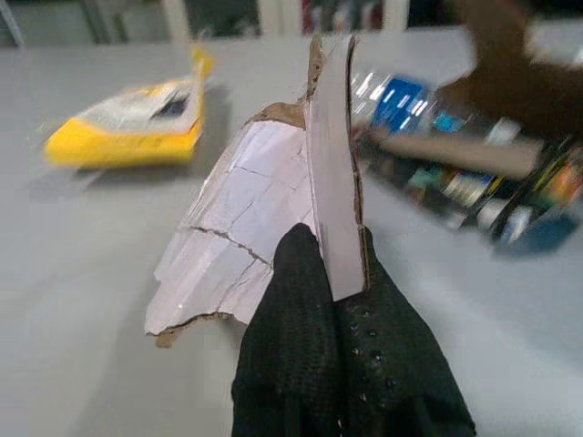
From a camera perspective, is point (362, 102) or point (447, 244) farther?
point (362, 102)

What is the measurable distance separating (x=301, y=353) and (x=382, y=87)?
0.240 m

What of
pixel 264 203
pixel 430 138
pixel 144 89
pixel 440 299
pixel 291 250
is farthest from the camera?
pixel 144 89

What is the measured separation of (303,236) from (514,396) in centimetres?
10.5

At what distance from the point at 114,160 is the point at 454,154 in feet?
0.720

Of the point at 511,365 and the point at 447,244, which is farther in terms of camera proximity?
the point at 447,244

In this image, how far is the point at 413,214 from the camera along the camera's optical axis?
222 mm

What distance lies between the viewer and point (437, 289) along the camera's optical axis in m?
0.174

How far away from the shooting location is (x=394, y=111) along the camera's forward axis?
0.253 metres

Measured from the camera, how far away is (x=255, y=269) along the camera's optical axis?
116mm

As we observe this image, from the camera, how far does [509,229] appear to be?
177 millimetres

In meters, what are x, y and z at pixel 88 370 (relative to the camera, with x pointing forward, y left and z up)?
(0.152, 0.087, -0.064)

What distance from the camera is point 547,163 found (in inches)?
7.27

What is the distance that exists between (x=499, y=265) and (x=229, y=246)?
140 mm

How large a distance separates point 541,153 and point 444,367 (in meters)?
0.177

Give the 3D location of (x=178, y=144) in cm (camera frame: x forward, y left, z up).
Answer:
(25.6, 8.2, 5.2)

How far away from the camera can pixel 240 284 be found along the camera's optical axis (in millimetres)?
116

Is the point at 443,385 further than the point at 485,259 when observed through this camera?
No

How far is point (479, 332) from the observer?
154 millimetres

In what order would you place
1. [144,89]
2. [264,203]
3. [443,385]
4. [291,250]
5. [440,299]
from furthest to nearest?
[144,89]
[440,299]
[264,203]
[291,250]
[443,385]

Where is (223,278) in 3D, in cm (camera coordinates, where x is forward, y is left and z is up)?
(11.8, 2.3, -1.9)

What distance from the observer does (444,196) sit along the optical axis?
0.668 ft

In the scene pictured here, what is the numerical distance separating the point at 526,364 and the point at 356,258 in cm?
11.9
